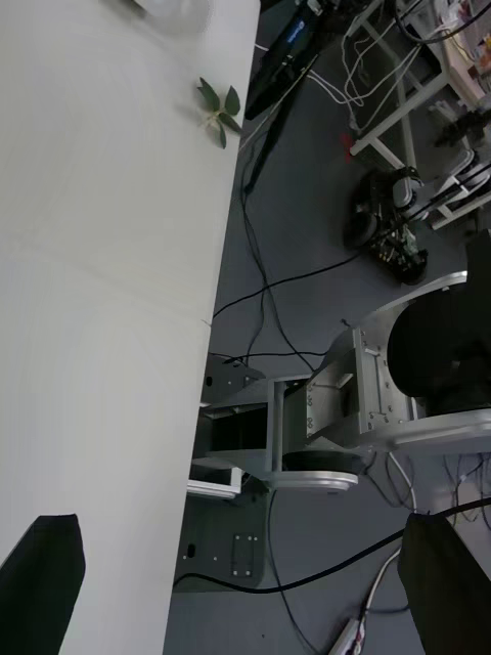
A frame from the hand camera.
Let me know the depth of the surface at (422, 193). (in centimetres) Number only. 223.8
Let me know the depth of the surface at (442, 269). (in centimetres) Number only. 284.1
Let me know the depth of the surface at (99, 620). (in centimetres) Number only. 31.6
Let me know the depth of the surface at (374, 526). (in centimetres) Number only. 168.1
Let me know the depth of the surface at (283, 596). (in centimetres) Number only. 134.6
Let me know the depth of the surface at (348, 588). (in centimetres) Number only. 151.0
